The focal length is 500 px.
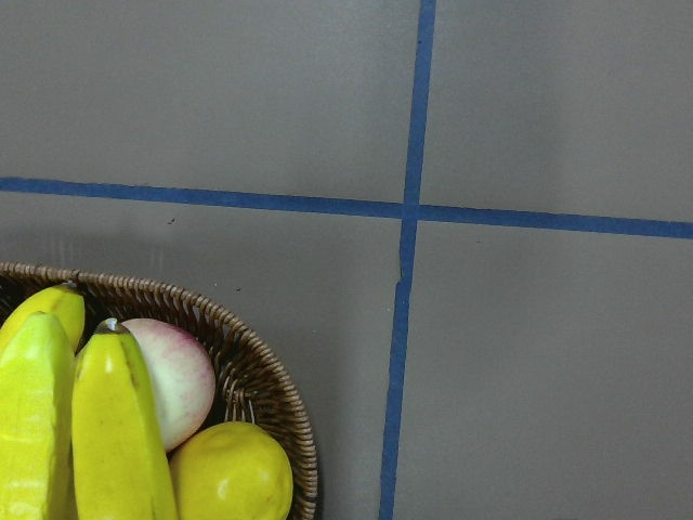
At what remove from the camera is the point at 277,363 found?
0.29 metres

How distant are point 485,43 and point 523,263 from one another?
0.14 metres

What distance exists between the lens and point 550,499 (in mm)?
319

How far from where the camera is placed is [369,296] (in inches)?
12.86

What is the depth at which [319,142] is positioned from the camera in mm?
328

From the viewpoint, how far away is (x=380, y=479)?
1.076 feet

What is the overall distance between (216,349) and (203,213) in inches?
3.55

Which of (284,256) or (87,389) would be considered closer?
(87,389)

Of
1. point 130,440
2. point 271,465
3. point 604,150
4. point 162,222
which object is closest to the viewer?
point 130,440

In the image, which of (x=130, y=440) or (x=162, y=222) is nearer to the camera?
(x=130, y=440)

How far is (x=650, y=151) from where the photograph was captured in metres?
0.31

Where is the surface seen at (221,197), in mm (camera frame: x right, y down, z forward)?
(-84, -40, 334)

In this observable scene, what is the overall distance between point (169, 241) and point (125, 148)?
0.07 m

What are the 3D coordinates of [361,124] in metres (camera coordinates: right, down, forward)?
(0.009, -0.087, 0.325)

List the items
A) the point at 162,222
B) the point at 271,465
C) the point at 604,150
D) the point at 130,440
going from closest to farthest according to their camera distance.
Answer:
1. the point at 130,440
2. the point at 271,465
3. the point at 604,150
4. the point at 162,222

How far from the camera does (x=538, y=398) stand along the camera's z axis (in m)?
0.32

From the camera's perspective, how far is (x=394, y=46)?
32.3 centimetres

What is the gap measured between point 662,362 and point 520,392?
0.09 metres

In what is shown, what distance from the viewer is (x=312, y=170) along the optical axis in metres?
0.33

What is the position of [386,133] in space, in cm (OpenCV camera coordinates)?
(2.5, -8.1, 32.4)

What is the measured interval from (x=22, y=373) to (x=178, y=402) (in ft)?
0.24

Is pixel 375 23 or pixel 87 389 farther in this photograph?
pixel 375 23

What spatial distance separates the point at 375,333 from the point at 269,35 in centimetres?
20.8
